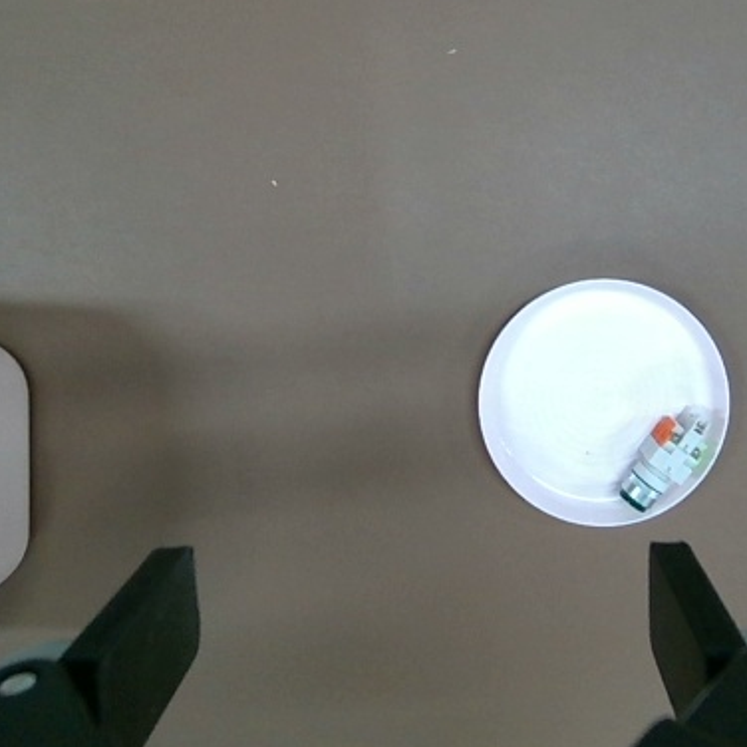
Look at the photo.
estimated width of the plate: 18.4 cm
